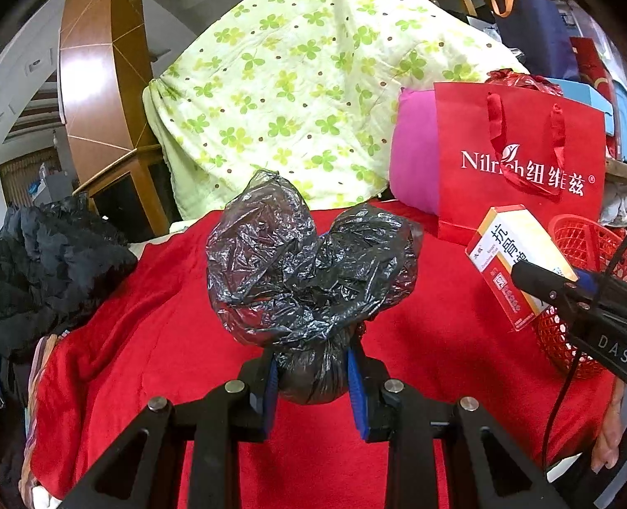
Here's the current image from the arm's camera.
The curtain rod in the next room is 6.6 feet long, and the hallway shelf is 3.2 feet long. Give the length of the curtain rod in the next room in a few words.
6.6 feet
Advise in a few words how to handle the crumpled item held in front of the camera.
Grip gently to avoid tearing
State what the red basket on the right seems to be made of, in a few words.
Woven-look plastic
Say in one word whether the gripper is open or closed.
Open
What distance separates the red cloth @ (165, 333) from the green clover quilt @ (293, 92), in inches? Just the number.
38.0
